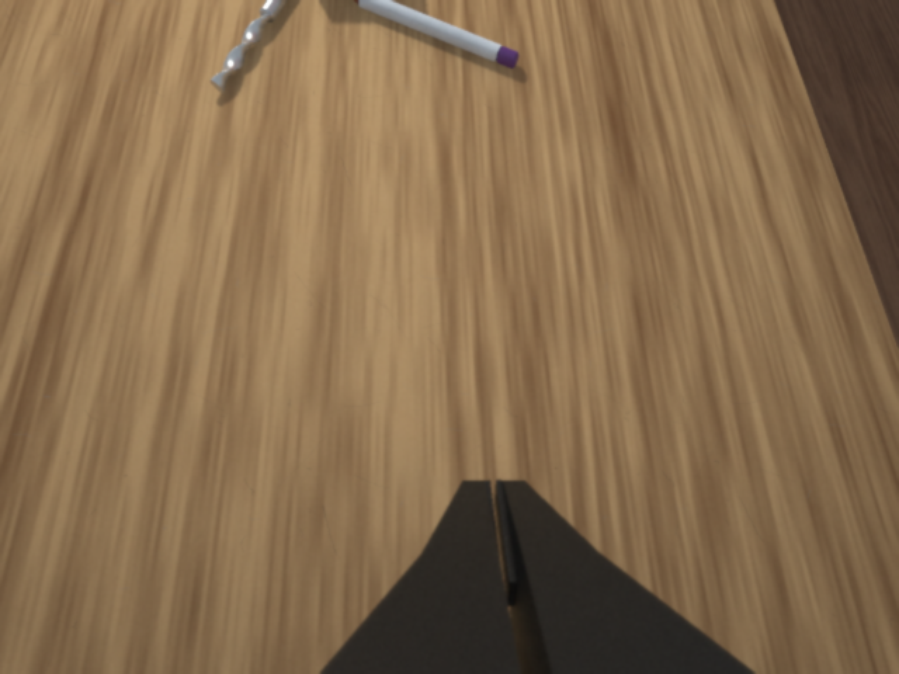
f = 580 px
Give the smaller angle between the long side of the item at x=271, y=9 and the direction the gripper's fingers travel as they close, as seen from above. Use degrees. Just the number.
70
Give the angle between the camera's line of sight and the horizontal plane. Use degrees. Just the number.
67
